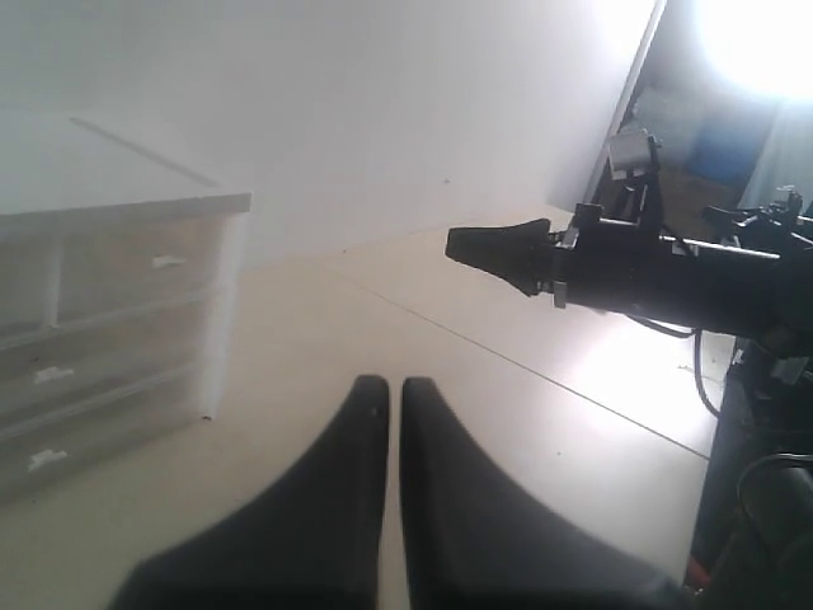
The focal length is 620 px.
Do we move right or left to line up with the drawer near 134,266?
left
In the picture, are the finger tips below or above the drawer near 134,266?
below
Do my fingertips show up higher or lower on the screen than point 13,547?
higher
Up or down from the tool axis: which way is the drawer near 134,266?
down
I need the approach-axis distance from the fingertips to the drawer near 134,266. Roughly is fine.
34 cm
